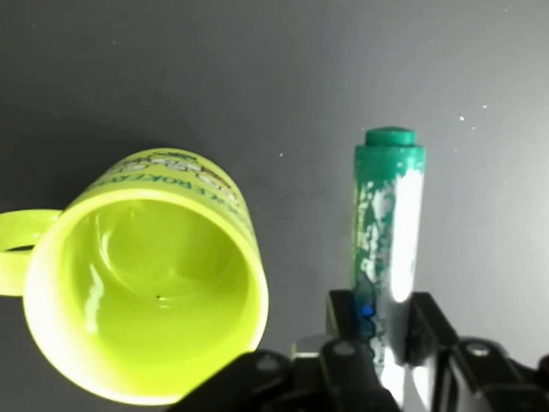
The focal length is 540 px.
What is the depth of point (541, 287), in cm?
32.1
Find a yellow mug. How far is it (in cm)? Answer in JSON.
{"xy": [138, 280], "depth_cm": 27.7}
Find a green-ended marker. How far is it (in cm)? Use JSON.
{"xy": [389, 156], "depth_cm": 14.3}
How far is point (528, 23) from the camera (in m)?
0.264
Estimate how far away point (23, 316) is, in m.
0.291
